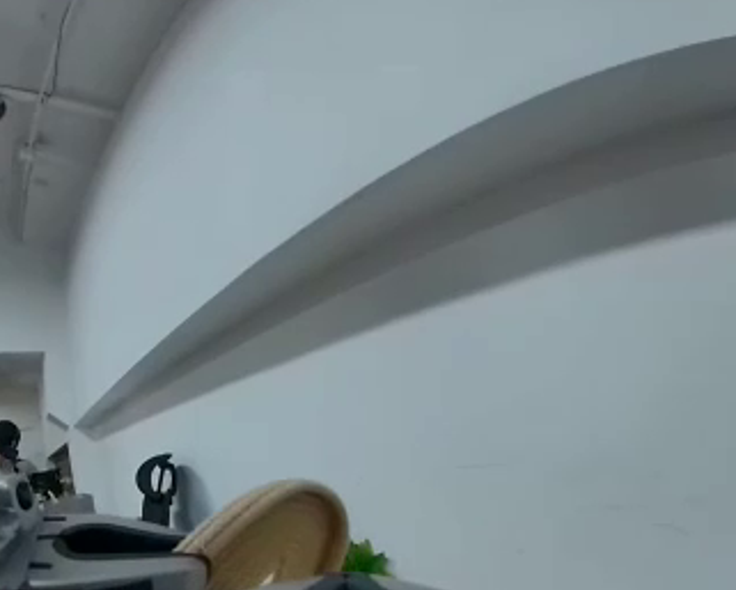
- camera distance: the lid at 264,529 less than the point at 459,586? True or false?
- True
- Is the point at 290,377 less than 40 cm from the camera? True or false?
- False
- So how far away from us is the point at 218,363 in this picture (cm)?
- 104.7 cm
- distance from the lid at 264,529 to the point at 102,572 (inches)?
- 4.3 in
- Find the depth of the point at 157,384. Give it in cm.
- 135.4 cm
